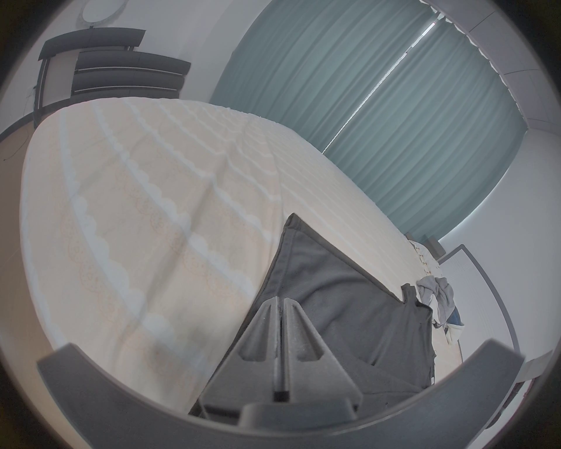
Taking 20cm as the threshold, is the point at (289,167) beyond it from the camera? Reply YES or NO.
YES
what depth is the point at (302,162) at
55.1cm
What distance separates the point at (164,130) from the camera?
20.8cm
